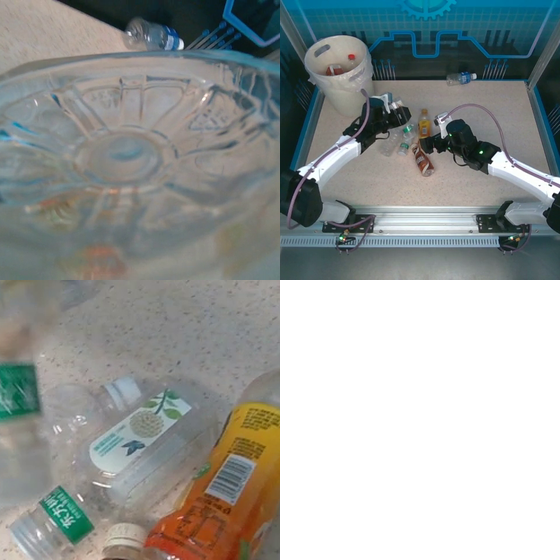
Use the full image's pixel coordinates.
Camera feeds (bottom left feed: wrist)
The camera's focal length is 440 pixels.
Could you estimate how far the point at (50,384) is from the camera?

418 millimeters

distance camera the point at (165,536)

257 millimeters

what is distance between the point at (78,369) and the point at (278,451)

216 millimeters

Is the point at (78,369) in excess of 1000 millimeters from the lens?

no

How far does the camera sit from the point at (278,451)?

281 millimeters

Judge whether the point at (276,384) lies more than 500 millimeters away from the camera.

no

